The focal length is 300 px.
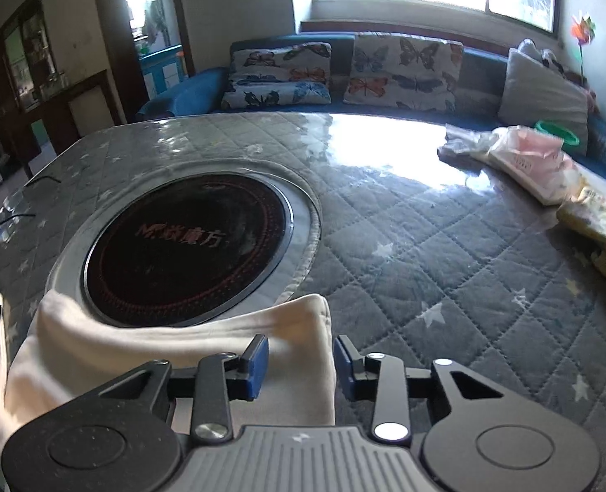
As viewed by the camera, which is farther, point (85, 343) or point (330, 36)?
point (330, 36)

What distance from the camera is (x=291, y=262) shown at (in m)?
0.250

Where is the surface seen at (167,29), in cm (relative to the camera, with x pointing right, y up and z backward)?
(-177.7, 292.6, -303.0)

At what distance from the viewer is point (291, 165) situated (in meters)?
0.368

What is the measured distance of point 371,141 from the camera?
0.408 metres

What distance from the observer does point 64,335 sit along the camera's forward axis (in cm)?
16.7

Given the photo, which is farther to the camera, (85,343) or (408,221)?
(408,221)

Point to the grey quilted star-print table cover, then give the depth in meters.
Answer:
(445, 271), 0.230 meters

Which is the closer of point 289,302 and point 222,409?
point 222,409

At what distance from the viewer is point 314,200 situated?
31.2 centimetres

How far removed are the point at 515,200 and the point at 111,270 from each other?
455 mm

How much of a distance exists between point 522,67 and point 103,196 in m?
1.918

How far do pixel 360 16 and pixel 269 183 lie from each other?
226.9 centimetres

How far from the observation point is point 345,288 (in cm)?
22.6

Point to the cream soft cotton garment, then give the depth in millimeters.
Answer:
(168, 345), 166 millimeters

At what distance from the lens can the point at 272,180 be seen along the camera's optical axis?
0.348m

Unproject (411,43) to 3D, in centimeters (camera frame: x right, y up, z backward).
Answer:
(56.9, 108.5, -129.4)

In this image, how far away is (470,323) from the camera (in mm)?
193

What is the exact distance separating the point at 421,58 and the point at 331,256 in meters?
1.591
